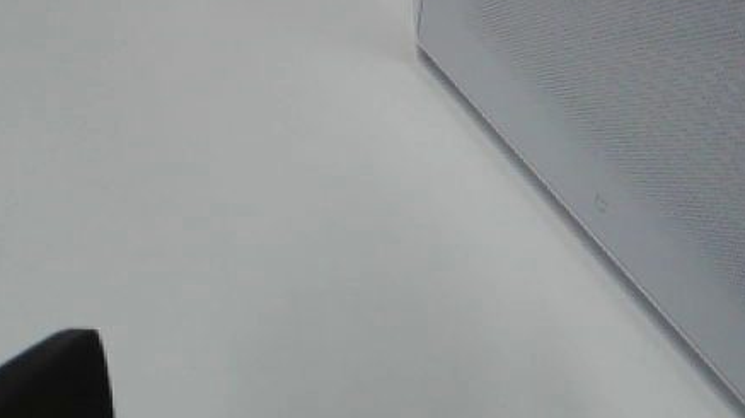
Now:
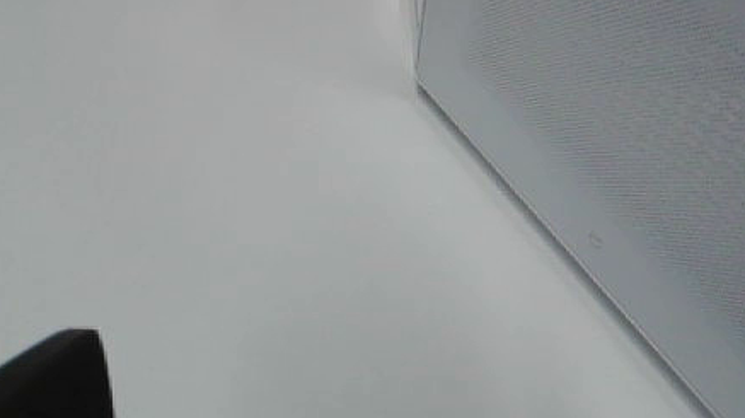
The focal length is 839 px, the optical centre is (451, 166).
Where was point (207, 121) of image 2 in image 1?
[206, 85]
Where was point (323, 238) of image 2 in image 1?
[324, 202]
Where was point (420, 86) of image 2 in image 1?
[420, 48]
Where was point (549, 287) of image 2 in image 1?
[553, 251]
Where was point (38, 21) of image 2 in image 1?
out of view
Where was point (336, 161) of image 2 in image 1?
[337, 125]
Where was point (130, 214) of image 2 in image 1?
[129, 177]
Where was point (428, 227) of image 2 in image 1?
[431, 192]
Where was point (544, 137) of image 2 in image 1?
[549, 100]
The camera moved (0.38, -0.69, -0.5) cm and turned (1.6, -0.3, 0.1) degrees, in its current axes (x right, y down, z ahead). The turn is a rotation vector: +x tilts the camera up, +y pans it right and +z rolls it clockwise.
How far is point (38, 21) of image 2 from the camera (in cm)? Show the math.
In image 1: out of view, so can't triangulate
Estimated depth ≈ 56.7 cm
